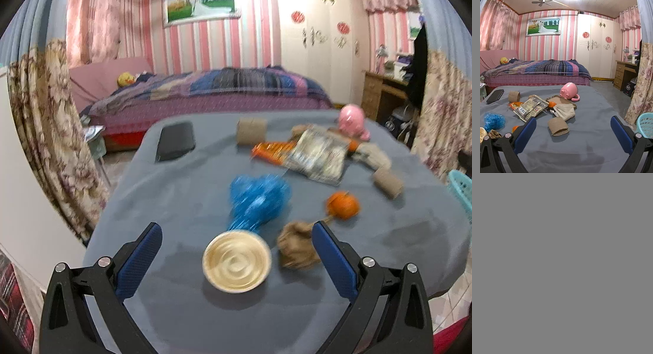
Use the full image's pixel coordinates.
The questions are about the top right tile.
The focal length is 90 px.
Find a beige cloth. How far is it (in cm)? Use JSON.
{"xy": [564, 110], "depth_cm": 32.1}
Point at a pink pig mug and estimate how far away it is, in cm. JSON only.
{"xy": [569, 91], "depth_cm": 42.8}
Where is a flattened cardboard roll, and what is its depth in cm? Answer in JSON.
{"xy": [558, 126], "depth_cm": 24.3}
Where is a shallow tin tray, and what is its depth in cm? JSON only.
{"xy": [561, 101], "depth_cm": 42.8}
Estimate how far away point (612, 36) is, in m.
2.35
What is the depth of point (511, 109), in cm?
32.3
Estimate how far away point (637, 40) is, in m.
1.76
